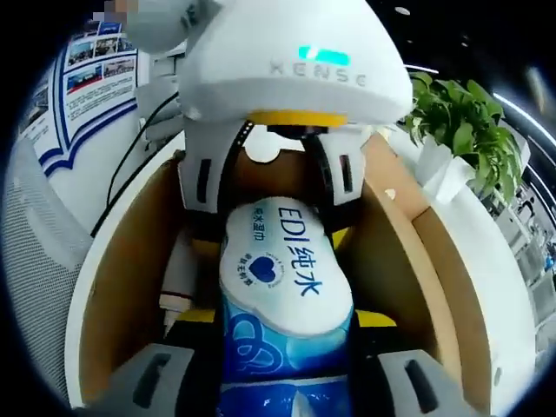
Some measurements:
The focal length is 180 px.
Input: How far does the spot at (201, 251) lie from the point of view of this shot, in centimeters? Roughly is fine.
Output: Roughly 12 centimeters from the viewpoint.
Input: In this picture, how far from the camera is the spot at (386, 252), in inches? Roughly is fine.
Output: The depth is 4 inches.
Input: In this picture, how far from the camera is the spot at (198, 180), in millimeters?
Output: The depth is 96 millimeters.
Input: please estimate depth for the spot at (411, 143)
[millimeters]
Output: 693 millimeters, roughly.
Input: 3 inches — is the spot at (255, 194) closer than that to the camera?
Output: No.
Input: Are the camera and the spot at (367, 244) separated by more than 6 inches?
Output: No.
